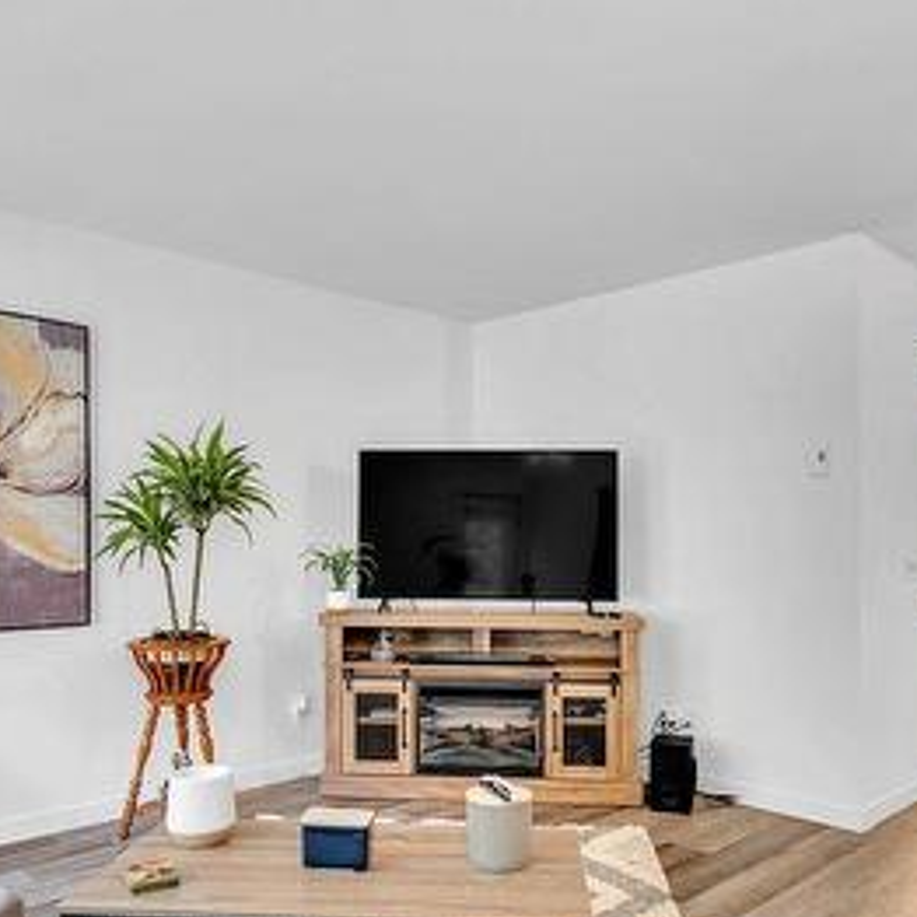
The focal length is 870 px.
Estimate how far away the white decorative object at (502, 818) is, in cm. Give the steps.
Edge pixels: (497, 777), (497, 873)
Actual size ≈ 20.2 cm
Size in pixels = 873 - 777 = 96 px
Distance = focal length × actual size / size in pixels = 870 × 20.2 / 96 = 183.1 cm
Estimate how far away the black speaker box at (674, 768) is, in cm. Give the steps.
Edge pixels: (674, 732), (667, 813)
Actual size ≈ 34.1 cm
Size in pixels = √((674 - 667)² + (813 - 732)²) = 81 px
Distance = focal length × actual size / size in pixels = 870 × 34.1 / 81 = 366.3 cm
